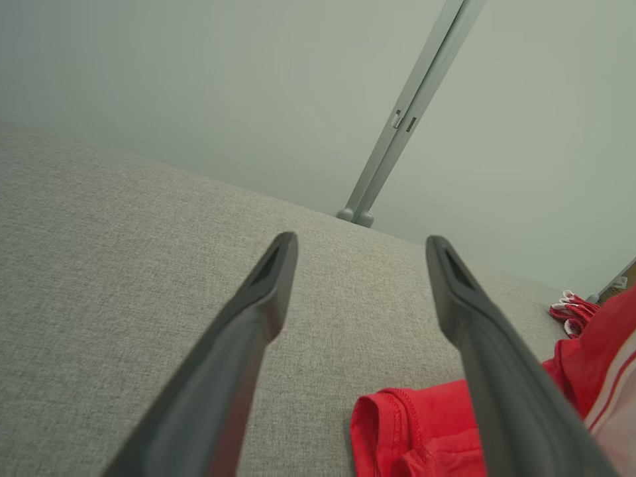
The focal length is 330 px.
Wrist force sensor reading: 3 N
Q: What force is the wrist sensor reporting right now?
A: 3 N
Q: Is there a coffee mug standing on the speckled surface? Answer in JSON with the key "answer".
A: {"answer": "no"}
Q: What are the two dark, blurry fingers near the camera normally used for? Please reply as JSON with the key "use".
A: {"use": "gripping and picking up objects"}
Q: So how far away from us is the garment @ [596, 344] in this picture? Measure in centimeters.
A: 19.8
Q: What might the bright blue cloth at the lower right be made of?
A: The cloth at the lower right is red, not blue.
